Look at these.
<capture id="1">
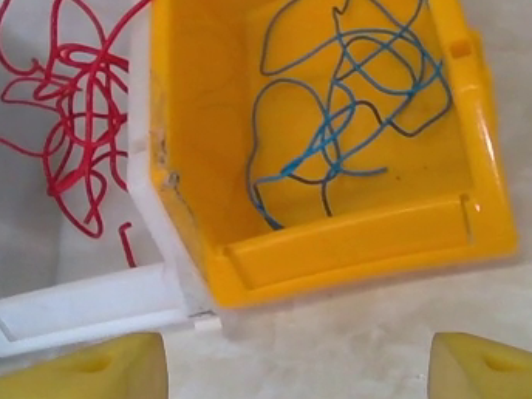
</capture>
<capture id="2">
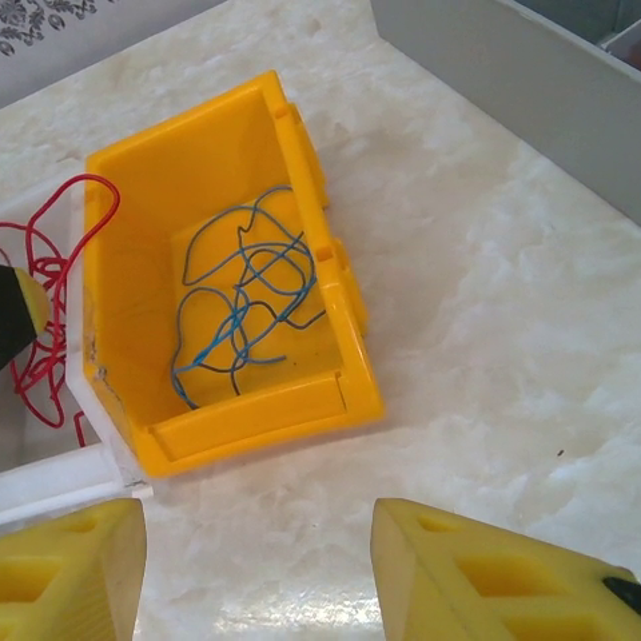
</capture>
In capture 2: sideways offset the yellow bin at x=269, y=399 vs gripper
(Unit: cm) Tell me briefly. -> Best guess: 0.6 cm to the right.
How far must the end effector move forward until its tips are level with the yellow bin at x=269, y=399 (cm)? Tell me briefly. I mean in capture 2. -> Close to 12.9 cm.
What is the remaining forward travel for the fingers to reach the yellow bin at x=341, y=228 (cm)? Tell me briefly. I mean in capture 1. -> Close to 11.9 cm.
